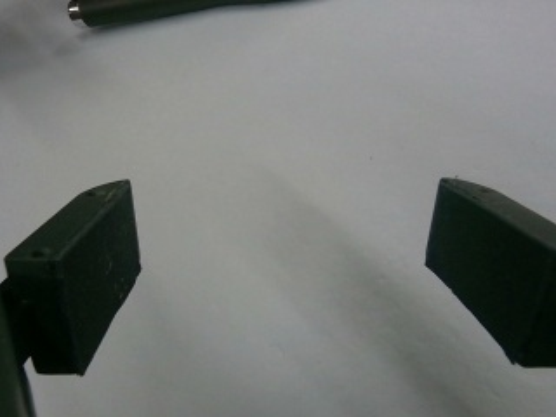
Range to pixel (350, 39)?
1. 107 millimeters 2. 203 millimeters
2.

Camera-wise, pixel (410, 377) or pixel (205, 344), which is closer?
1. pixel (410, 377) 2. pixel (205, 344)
1.

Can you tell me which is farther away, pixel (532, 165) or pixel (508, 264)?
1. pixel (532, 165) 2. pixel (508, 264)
1.

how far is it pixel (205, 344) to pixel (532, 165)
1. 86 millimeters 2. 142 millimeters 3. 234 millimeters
2.

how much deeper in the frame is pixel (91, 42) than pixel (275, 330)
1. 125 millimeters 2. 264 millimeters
1.

